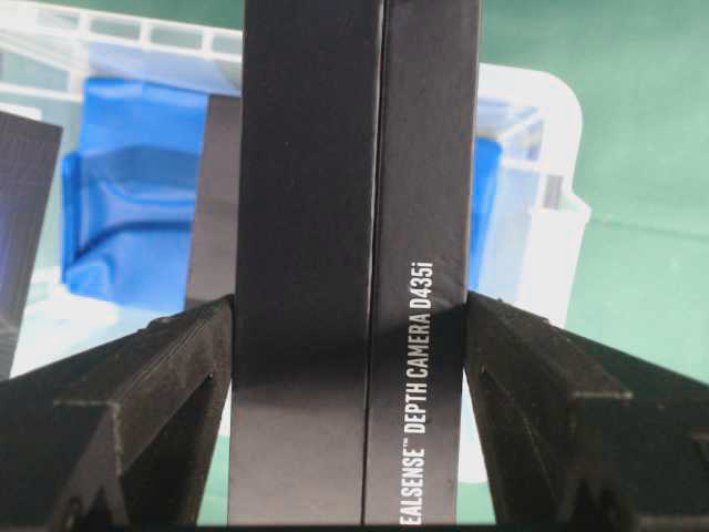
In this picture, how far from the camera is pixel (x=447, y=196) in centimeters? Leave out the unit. 14.2
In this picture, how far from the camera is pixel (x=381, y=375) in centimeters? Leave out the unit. 14.7
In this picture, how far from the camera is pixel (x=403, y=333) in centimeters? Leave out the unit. 14.6
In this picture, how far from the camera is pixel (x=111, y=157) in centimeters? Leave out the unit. 46.1
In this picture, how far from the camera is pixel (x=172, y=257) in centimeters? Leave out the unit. 46.8
